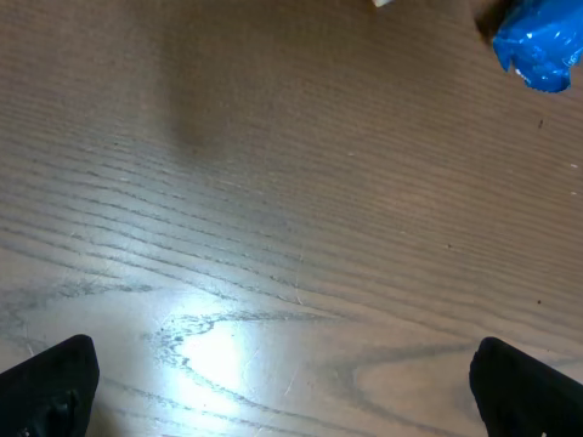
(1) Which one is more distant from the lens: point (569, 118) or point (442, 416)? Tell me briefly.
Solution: For point (569, 118) versus point (442, 416), the deeper object is point (442, 416).
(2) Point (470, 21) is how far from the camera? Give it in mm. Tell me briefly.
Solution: The distance from the camera to point (470, 21) is 212 mm.
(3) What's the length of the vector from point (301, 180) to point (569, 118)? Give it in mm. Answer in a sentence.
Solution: Measured point to point, point (301, 180) and point (569, 118) are 168 mm apart.
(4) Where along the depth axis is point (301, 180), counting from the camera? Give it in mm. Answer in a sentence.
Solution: In this image, the depth of point (301, 180) is roughly 217 mm.
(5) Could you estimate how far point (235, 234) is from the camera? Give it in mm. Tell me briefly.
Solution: Point (235, 234) is at a depth of 217 mm.
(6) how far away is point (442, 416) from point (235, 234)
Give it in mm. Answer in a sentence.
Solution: The segment joining point (235, 234) and point (442, 416) has a length of 202 mm.
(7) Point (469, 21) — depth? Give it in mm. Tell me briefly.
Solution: The depth of point (469, 21) is 212 mm.
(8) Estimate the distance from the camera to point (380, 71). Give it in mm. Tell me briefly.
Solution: The camera depth at point (380, 71) is 210 mm.
